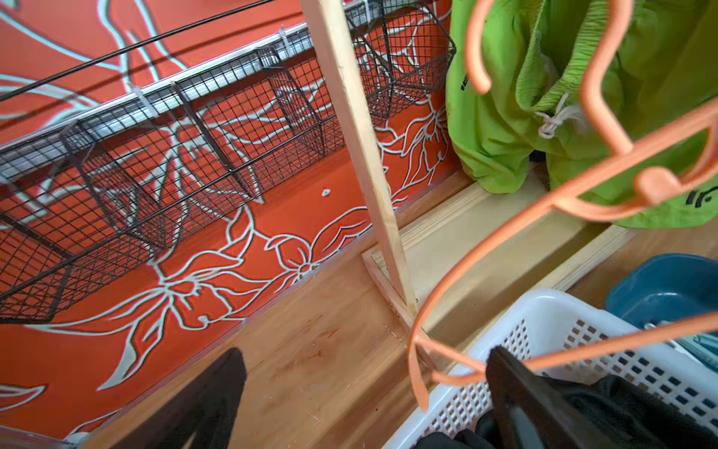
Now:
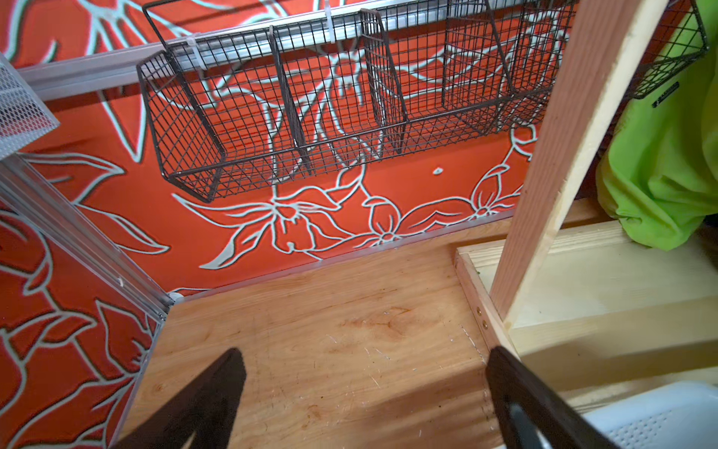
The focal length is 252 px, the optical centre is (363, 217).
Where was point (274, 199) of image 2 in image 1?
[162, 280]
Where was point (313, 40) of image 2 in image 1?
[134, 120]
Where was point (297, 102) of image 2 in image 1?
[145, 180]
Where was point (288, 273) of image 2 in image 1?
[212, 348]
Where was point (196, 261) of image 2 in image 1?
[90, 386]
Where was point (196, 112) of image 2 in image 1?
[14, 229]
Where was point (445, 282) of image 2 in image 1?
[363, 289]
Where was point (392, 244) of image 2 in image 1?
[312, 273]
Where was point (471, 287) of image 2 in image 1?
[380, 285]
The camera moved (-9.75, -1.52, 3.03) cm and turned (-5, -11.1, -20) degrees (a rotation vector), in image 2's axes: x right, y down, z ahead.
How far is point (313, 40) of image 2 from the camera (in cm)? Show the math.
Match in image 1: (134, 120)
Lens distortion: small, but non-square pixels can throw off triangulation
Depth by eye: about 29.8 cm
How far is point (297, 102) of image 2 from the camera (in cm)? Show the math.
Match in image 1: (145, 180)
Lens distortion: small, but non-square pixels can throw off triangulation
Depth by eye: about 36.4 cm
